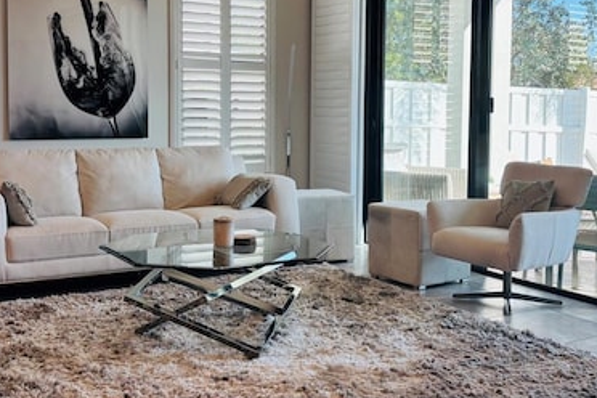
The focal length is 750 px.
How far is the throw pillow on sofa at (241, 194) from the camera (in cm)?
523.8
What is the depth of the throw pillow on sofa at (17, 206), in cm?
448.0
